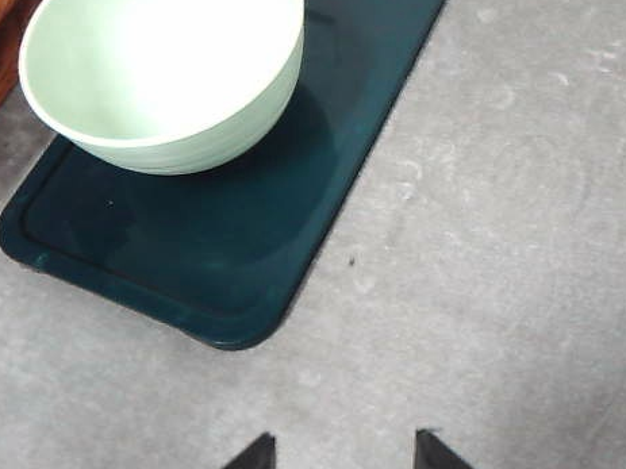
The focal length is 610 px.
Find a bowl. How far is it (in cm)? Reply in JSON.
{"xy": [164, 77], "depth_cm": 33.3}
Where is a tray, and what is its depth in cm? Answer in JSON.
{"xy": [206, 252], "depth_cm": 29.9}
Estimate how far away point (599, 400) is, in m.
0.253
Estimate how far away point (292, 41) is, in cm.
26.5
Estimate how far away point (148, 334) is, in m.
0.291
